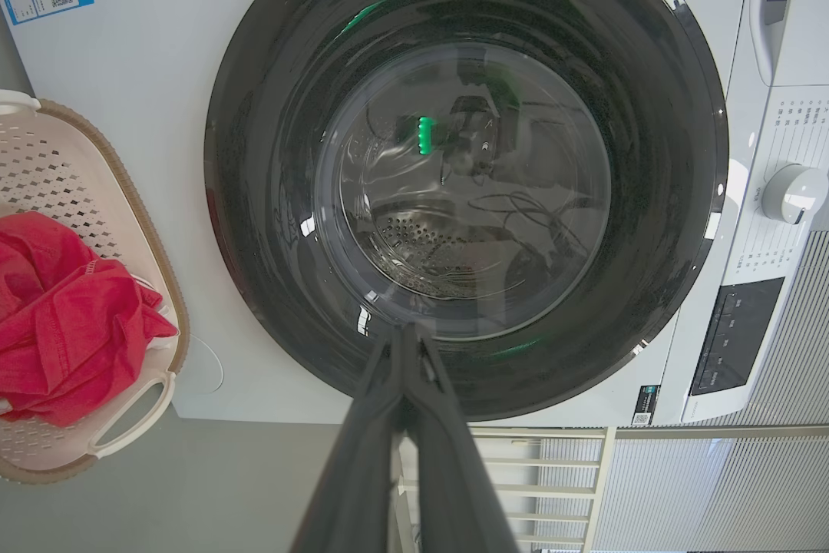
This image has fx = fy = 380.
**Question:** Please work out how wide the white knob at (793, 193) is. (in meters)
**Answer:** roughly 0.049 m

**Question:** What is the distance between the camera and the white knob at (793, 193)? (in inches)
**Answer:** roughly 12.3 in

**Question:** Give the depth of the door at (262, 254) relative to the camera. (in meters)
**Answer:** roughly 0.368 m

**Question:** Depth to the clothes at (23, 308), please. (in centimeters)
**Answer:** roughly 27.6 cm

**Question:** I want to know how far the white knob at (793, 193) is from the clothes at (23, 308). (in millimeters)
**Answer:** roughly 638 mm

